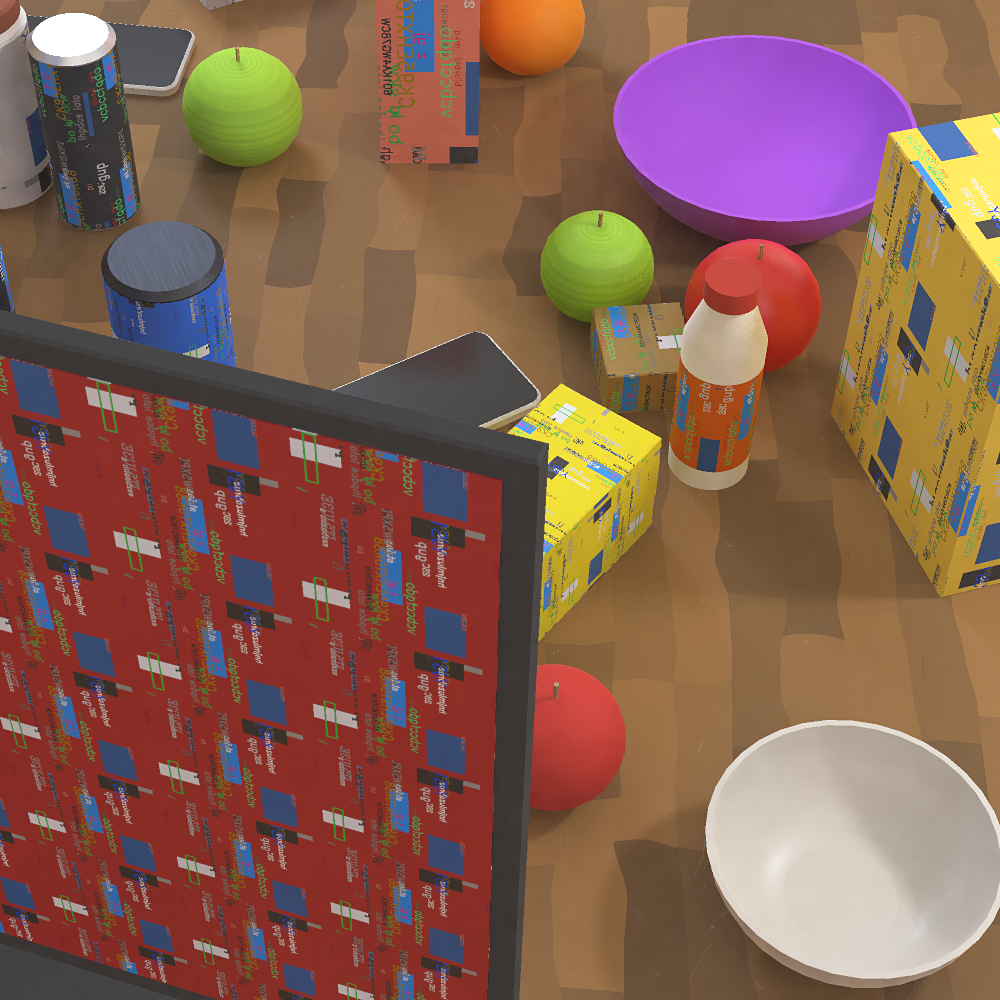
- Quick one: how much further out is the box seen at 637,355 than the bowl seen at 854,853?
- 19.3 centimeters.
- depth check: the bottle seen at 719,379 vs the point at 733,158, which is farther
- The point at 733,158.
- Guess how far the can seen at 84,120 is from the lens.
- 118.4 centimeters.
- From where this photo was taken, how far away is the point at 638,469?
- 103.4 centimeters.
